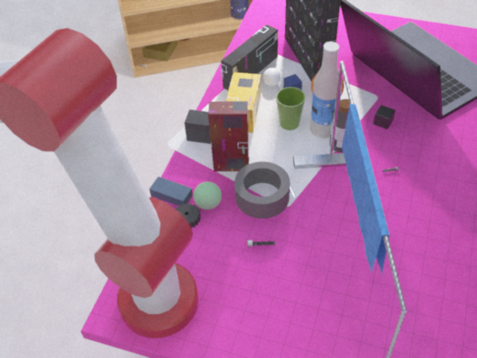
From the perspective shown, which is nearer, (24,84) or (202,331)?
(24,84)

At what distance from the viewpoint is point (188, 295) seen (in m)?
1.102

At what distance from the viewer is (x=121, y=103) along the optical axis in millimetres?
2403

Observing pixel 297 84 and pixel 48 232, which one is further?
pixel 48 232

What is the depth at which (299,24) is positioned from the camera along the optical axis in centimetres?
148.7

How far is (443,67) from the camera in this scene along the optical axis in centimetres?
151.5

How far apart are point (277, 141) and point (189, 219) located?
0.964 ft

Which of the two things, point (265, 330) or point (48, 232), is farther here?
point (48, 232)

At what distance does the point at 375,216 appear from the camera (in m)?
0.914

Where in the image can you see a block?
(384, 117)

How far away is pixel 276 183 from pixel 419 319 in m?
0.393

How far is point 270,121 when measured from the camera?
143.0 centimetres

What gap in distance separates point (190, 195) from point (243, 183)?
0.117 m

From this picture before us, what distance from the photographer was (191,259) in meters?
1.194

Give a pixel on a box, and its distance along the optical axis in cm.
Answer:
(229, 135), 125.0 cm

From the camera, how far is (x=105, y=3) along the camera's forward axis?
2.849 metres

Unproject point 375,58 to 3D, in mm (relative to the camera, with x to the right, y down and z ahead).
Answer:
(326, -287, 1477)

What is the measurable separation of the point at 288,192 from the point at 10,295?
1.054m

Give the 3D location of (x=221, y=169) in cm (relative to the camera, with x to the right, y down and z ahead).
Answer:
(-3.6, -2.0, 133.0)
